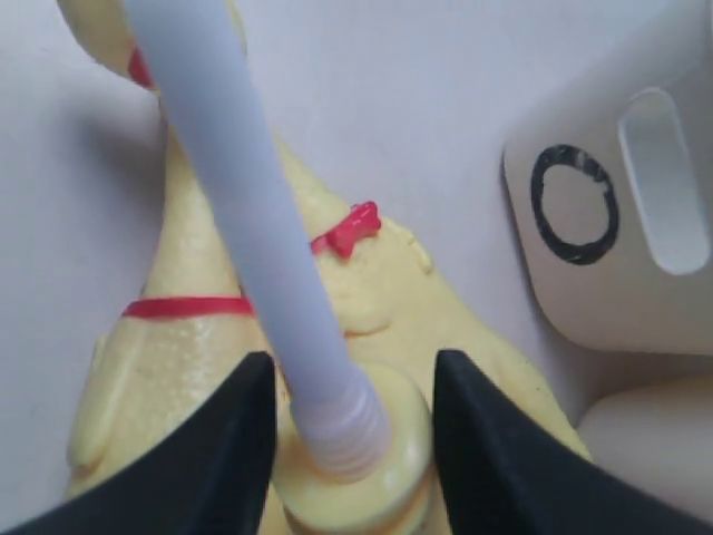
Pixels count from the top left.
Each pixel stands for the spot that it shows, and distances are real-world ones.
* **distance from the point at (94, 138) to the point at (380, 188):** 143 mm.
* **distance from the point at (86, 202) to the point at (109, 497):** 202 mm.
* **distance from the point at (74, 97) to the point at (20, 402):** 132 mm.
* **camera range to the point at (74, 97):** 248 mm.
